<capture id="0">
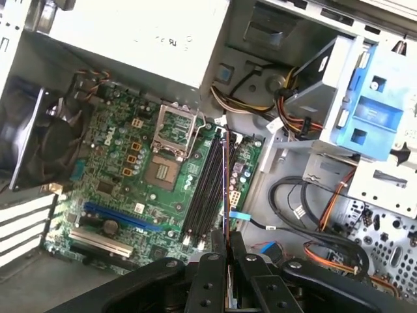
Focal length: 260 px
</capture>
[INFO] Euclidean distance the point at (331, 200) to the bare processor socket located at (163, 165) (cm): 22
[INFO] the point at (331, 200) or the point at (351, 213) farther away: point at (351, 213)
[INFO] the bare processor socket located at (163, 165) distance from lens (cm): 35
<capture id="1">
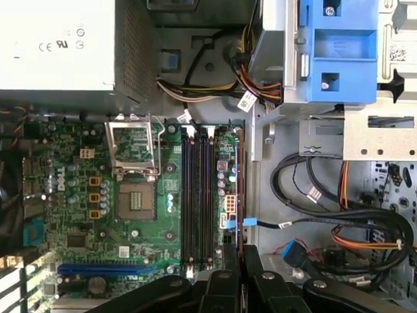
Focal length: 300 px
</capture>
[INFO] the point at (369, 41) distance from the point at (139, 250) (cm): 29
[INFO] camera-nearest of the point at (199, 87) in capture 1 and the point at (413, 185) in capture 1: point at (413, 185) in capture 1
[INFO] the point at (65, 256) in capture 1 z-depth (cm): 34
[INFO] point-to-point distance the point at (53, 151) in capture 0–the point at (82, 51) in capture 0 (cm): 10
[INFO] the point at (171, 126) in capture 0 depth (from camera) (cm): 35
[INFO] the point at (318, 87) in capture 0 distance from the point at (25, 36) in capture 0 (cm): 24
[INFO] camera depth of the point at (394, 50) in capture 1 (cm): 18
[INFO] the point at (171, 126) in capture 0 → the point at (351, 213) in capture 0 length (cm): 28
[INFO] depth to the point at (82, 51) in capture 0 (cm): 22
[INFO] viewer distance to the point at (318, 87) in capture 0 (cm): 22
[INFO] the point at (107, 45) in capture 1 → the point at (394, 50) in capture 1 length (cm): 18
